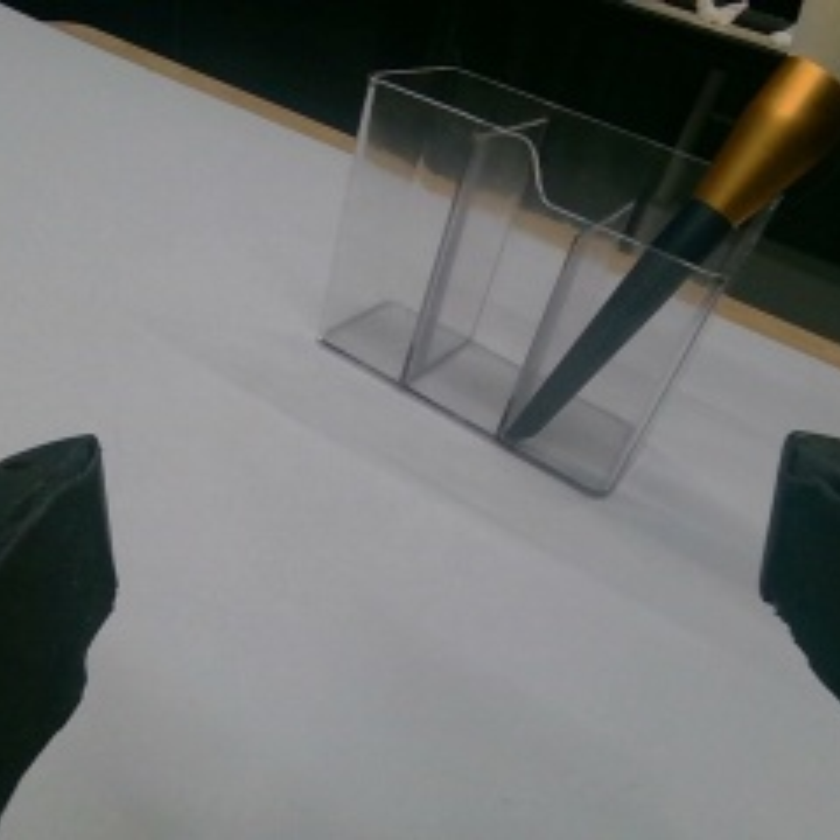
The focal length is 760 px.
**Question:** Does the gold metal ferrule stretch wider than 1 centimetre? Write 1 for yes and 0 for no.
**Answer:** 1

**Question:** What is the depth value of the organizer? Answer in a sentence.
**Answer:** The z-distance from the camera to the organizer is 23.2 centimetres.

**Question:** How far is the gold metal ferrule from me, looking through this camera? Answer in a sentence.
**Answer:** In this image, the depth of the gold metal ferrule is roughly 22.1 centimetres.

